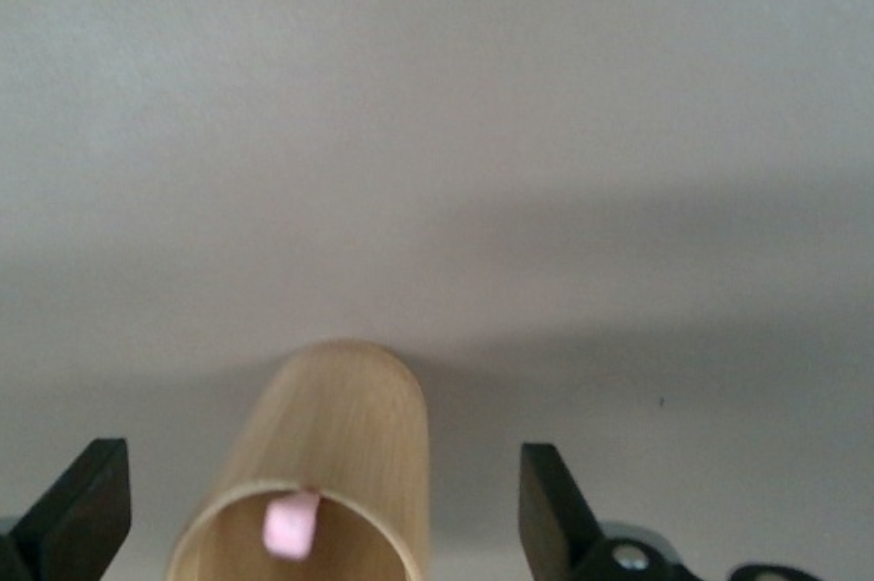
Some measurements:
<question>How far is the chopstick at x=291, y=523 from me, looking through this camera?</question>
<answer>Looks like 7.6 inches.</answer>
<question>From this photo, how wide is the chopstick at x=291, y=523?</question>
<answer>Best guess: 0.6 inches.</answer>
